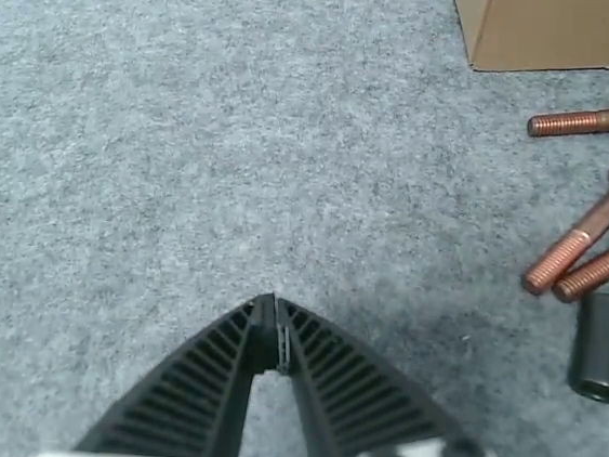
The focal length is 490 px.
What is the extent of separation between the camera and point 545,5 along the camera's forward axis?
0.704 ft

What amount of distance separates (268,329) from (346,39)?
19.7 cm

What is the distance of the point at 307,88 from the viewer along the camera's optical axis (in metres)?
0.249

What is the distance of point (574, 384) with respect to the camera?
0.165 metres

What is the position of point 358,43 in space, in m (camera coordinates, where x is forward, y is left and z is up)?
(0.264, -0.029, 0.100)

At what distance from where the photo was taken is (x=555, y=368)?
0.174 m

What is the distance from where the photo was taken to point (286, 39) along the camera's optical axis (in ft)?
0.880

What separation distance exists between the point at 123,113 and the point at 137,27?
0.214 feet

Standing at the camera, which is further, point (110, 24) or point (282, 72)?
point (110, 24)

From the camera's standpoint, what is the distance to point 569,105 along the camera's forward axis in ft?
0.767

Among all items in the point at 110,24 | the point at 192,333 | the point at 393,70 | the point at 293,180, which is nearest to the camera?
the point at 192,333

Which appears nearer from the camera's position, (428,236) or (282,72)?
(428,236)

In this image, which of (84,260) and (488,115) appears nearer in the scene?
(84,260)

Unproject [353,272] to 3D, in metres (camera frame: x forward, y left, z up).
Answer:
(0.196, -0.020, -0.018)

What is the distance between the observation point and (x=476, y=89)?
0.242 m

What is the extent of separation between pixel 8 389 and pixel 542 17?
0.268m

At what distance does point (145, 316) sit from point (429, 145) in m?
0.145

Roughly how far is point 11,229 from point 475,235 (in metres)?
0.199

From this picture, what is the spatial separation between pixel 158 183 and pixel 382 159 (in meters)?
0.103

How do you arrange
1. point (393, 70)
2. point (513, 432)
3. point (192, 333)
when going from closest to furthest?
point (513, 432)
point (192, 333)
point (393, 70)

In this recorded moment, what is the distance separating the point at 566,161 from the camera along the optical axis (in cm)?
21.7

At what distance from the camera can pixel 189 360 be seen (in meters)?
0.102

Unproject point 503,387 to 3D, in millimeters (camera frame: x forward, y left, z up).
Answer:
(171, -70, -55)
